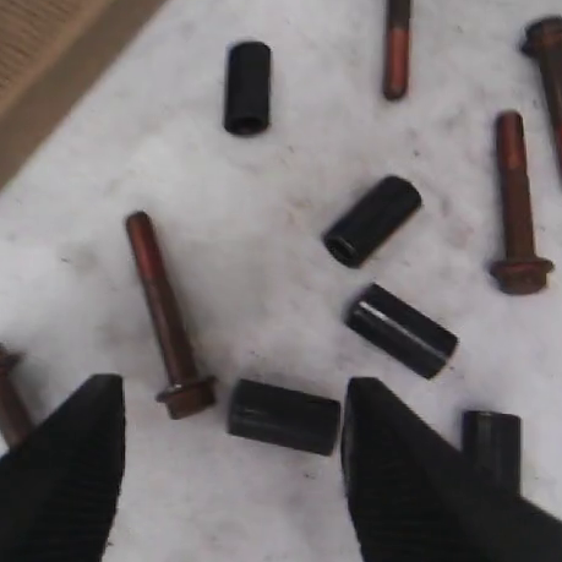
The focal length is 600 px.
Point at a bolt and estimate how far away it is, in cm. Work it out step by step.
Pixel: (164, 310)
Endpoints: (158, 243), (189, 415)
Apparent size = √((189 − 158)² + (415 − 243)²) = 175 px
Physical size ≈ 6.1 cm
Depth = focal length × physical size / apparent size = 600 × 6.1 / 175 = 20.9 cm
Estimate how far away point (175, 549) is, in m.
0.188
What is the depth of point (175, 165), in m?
0.229
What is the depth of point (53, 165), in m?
0.227
